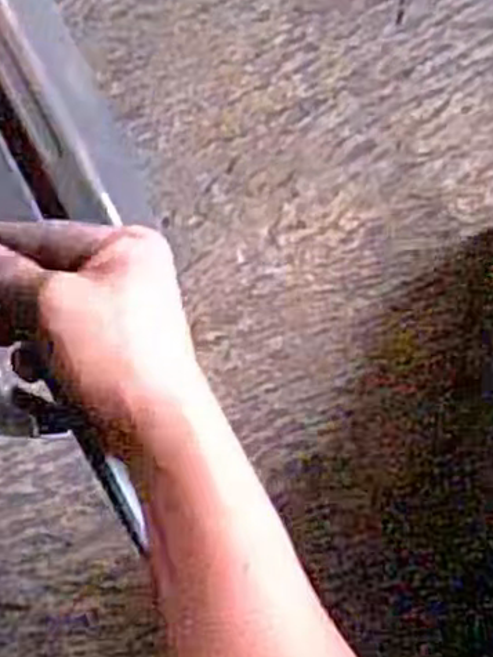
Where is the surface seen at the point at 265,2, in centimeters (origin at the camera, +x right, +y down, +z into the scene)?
(1.2, -19.5, 55.9)

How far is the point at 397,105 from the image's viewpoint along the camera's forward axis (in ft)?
1.825

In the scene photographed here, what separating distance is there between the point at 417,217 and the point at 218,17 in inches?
6.69

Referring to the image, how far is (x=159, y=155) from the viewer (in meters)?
0.579

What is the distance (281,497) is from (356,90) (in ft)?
0.826

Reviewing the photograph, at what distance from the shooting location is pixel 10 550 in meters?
0.621

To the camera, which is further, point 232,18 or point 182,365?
point 232,18

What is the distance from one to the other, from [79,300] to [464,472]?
25.7cm

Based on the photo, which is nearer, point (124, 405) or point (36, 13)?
point (124, 405)

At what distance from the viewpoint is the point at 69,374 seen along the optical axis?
37.2 centimetres

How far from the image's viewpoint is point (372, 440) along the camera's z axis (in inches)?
22.42

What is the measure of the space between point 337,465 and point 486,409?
0.106 m

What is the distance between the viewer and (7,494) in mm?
621

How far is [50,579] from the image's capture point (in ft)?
2.044

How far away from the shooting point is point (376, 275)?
0.570 m

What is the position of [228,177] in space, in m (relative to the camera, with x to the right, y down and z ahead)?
(-0.011, -0.093, 0.575)

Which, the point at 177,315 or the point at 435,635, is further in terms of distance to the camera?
the point at 435,635

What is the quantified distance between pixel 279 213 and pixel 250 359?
0.093m

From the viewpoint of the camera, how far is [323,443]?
1.898 ft

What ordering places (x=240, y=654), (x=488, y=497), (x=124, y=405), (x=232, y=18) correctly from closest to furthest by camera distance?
(x=240, y=654)
(x=124, y=405)
(x=488, y=497)
(x=232, y=18)

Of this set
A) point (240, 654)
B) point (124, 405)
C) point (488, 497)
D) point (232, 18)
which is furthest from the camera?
point (232, 18)

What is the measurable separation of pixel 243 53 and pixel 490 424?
263mm

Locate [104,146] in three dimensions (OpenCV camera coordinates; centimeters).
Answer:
(-8.7, -11.2, 57.9)
